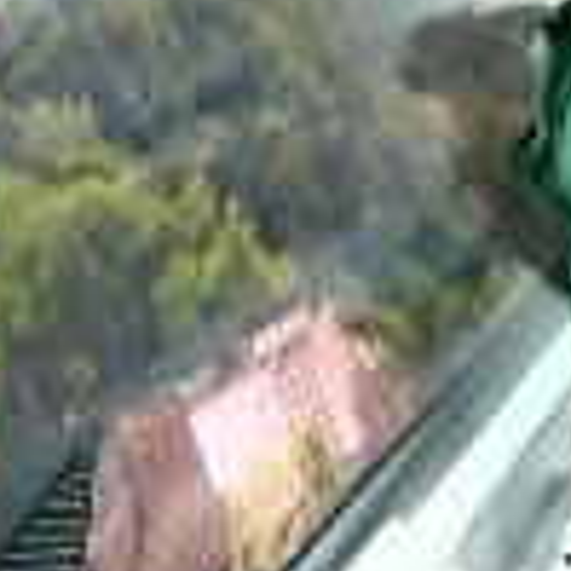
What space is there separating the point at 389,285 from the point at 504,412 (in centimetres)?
15.5

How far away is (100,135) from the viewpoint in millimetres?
593

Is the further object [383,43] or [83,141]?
[383,43]

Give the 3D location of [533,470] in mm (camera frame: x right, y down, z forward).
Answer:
(167, 125, 933)

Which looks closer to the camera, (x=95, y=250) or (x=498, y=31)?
(x=95, y=250)

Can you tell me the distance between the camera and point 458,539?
0.818 m

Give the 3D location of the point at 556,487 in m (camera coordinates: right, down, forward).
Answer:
(0.189, 0.141, 0.962)

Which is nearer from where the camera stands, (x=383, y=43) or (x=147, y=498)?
(x=147, y=498)

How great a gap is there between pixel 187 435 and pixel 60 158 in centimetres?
13.8

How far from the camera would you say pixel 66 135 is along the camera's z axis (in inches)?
22.60

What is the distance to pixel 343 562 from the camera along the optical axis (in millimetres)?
717

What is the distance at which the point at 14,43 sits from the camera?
1.822 ft

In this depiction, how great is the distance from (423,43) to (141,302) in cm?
35.2

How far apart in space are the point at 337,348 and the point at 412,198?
0.137m

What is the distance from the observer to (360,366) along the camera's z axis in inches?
29.91

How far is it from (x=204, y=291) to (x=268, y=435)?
8.1 centimetres

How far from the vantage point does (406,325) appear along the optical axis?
0.812m

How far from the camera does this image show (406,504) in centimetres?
78.2

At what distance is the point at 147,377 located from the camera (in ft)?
1.967

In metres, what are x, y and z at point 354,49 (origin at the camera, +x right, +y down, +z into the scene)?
(0.040, -0.137, 0.799)

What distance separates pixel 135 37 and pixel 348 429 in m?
0.244
